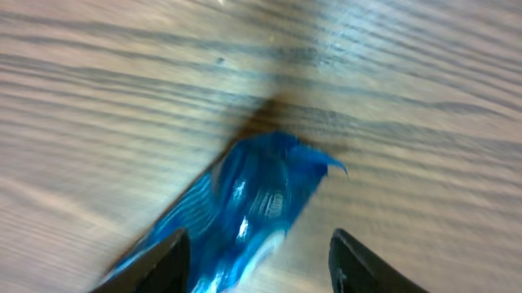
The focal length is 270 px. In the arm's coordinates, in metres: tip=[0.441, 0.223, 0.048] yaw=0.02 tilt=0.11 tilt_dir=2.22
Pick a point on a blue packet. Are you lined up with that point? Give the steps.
Blue packet: pixel (238, 208)
Spot straight below the gripper: (262, 201)
Gap right in the picture: about -0.011 m
Gap up in the picture: about -0.005 m
Picture right, in the arm's axes = (cos(yaw), sin(yaw)) = (cos(0.02), sin(0.02)) = (1.000, 0.020)
Picture up, in the arm's axes = (-sin(yaw), cos(yaw)) = (-0.020, 1.000)
Move = gap right * picture right + gap up * picture up = -0.011 * (1.000, 0.020) + (-0.005) * (-0.020, 1.000) = (-0.011, -0.005) m
Goal = tip + move = (0.441, 0.223) + (-0.011, -0.005) = (0.430, 0.218) m
Distance to move = sqrt((-0.011)^2 + (-0.005)^2) = 0.012 m
Lined up (within 0.02 m)? 0.012 < 0.02, so yes
